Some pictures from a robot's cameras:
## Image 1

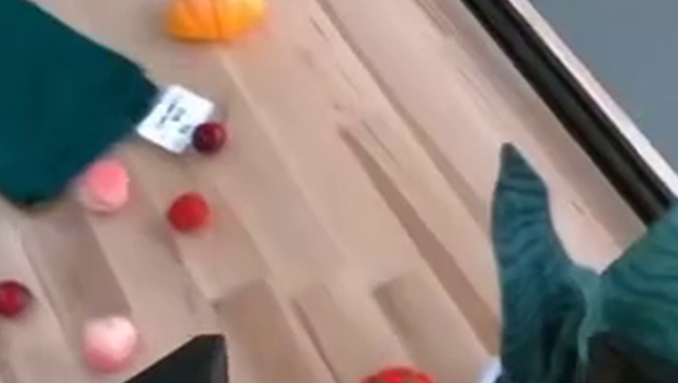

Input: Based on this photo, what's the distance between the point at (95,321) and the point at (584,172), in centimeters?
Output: 33.9 cm.
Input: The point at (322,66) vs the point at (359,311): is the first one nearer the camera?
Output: No.
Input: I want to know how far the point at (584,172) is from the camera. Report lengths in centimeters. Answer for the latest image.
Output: 54.5 cm.
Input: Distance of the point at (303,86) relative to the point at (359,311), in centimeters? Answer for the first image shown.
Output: 17.6 cm.
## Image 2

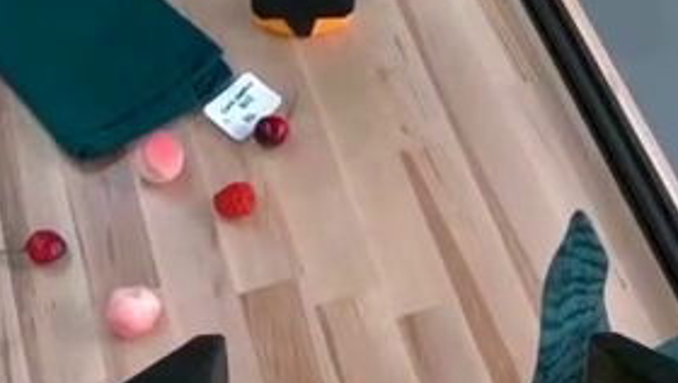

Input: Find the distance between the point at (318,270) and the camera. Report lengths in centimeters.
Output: 50.9 cm.
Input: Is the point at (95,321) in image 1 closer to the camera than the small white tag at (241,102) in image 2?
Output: Yes.
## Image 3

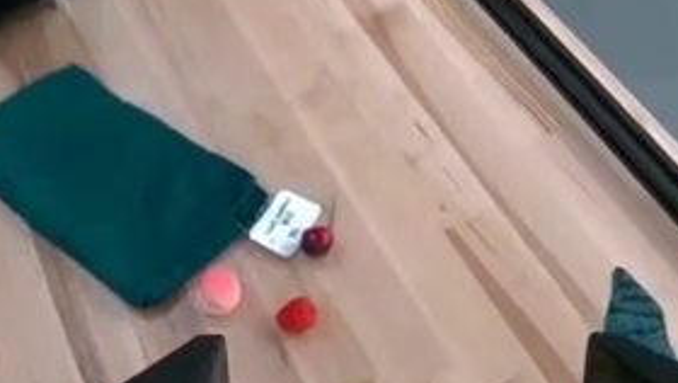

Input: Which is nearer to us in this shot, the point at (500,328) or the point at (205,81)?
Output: The point at (500,328).
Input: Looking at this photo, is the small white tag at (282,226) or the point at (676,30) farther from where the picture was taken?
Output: The point at (676,30).
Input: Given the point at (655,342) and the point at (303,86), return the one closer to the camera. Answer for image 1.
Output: The point at (655,342).
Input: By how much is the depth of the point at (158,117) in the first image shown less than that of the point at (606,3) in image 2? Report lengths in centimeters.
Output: 131.4 cm.
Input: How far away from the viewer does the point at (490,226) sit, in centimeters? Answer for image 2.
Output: 53.3 cm.
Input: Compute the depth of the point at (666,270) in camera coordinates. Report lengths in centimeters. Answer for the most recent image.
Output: 52.6 cm.
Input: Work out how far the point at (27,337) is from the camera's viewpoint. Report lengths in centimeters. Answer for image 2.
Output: 47.2 cm.
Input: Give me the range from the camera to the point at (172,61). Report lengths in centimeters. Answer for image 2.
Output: 56.0 cm.
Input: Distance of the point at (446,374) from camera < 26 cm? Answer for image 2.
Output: No.
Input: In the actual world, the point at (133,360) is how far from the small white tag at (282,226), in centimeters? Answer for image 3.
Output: 13.8 cm.
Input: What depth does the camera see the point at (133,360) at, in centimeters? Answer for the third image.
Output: 53.0 cm.
